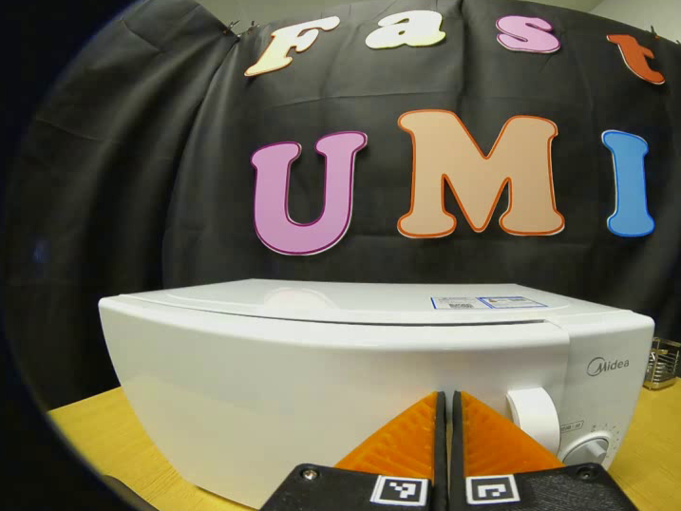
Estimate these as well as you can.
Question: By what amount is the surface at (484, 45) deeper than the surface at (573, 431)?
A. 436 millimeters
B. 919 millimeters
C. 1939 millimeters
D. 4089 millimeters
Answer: A. 436 millimeters

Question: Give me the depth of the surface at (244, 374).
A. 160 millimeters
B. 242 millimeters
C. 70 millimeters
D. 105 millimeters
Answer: A. 160 millimeters

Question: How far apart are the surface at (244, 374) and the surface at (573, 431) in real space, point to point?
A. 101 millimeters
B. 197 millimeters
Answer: B. 197 millimeters

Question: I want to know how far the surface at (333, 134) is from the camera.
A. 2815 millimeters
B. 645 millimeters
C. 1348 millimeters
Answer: B. 645 millimeters

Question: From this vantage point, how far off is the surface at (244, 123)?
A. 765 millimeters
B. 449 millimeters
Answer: A. 765 millimeters

